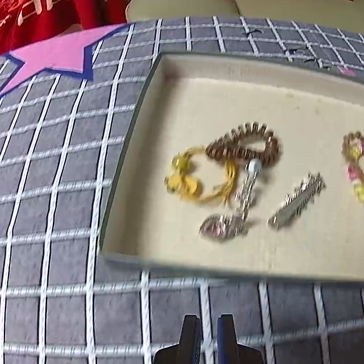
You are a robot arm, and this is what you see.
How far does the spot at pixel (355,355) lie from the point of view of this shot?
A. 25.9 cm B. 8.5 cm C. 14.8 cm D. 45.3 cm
C
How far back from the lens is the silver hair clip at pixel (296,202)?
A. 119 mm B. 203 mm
B
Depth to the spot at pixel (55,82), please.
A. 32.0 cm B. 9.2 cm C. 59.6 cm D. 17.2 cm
A
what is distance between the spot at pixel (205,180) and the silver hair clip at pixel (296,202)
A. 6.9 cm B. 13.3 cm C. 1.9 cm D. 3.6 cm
A
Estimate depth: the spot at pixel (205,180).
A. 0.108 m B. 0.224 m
B
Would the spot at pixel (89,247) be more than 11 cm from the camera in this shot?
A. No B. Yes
B
